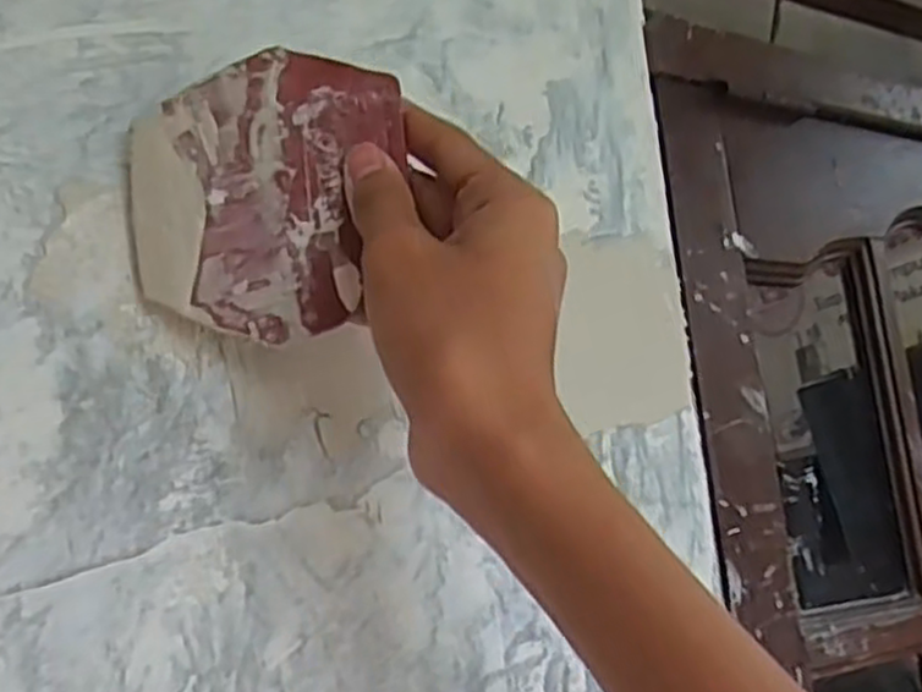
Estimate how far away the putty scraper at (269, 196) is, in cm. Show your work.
Opposite edges: (269, 47), (267, 345)
True size ≈ 10.2 cm
Apparent size = √((269 − 267)² + (345 − 47)²) = 298 px
Focal length ≈ 920 px
Depth = focal length × true size ÷ apparent size = 920 × 10.2 ÷ 298 = 31.5 cm
